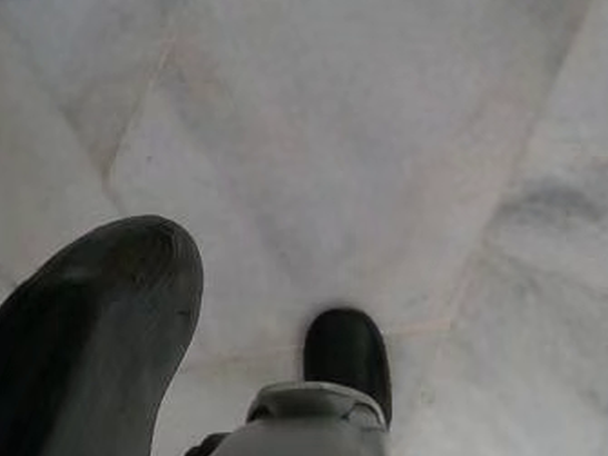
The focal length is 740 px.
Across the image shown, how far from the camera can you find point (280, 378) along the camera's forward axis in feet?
2.119

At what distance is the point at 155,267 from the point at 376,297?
55.7 centimetres

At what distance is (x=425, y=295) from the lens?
632mm

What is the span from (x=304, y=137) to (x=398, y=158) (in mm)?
84

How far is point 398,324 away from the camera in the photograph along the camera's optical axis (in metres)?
0.634

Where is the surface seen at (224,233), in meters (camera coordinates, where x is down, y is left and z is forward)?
(0.004, 0.070, 0.652)

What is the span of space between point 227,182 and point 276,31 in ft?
0.459

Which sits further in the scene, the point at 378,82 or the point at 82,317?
the point at 378,82

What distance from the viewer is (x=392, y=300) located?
0.635 metres

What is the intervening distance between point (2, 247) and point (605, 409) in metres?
0.542

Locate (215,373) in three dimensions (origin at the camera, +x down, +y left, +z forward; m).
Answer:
(0.126, 0.077, 0.653)

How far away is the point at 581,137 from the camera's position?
24.34 inches

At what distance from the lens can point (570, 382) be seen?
617 millimetres

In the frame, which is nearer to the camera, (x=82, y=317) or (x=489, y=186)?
(x=82, y=317)

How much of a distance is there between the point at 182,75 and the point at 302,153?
12.8 centimetres

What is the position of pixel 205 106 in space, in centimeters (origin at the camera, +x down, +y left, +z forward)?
(-10.8, 8.6, 65.3)

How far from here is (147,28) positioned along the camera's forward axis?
0.658m

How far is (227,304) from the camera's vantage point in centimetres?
65.1

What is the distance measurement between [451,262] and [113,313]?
574 millimetres

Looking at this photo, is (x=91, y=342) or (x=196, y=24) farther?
(x=196, y=24)

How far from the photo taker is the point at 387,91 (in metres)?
0.635
